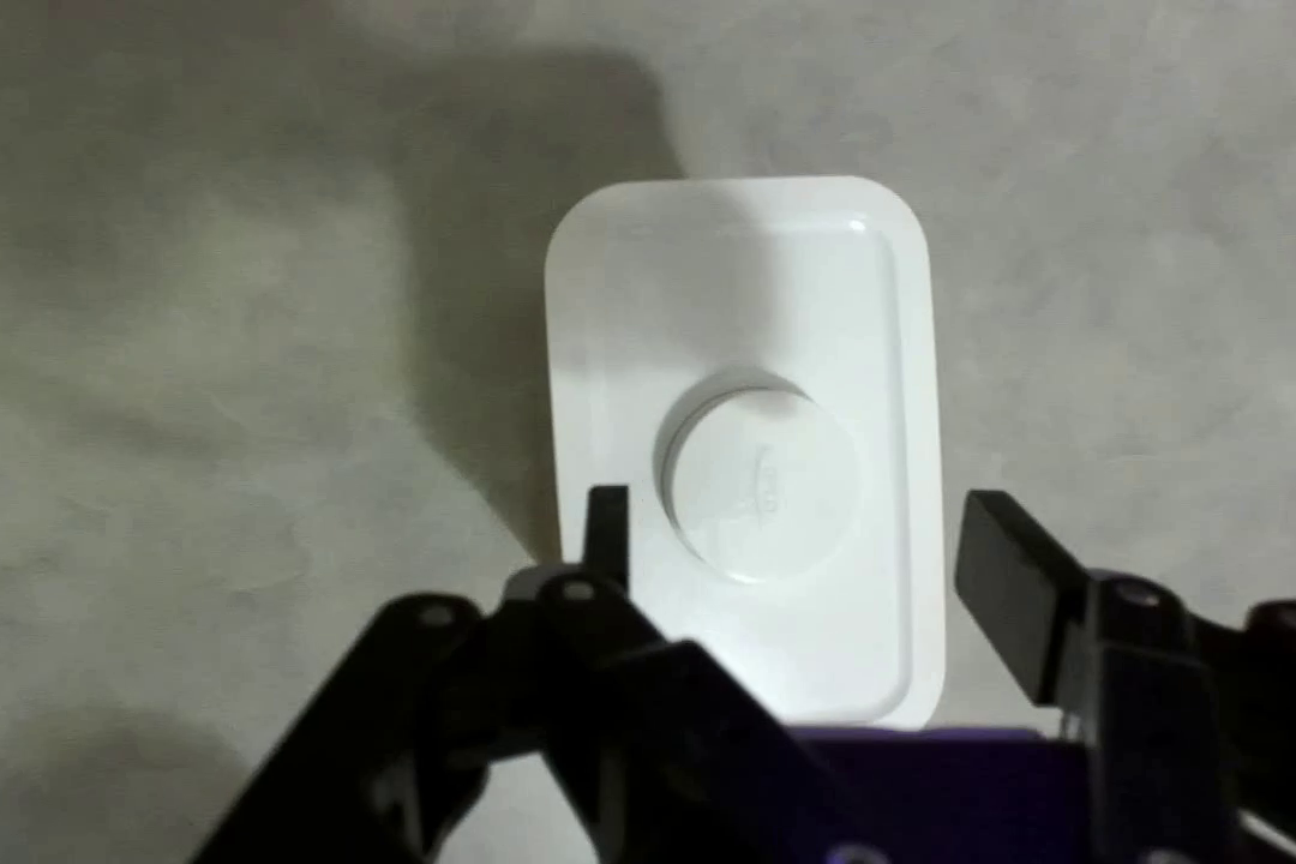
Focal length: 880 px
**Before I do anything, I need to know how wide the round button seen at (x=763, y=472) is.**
Somewhere near 5.3cm.

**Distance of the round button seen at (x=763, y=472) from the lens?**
Close to 23.1cm.

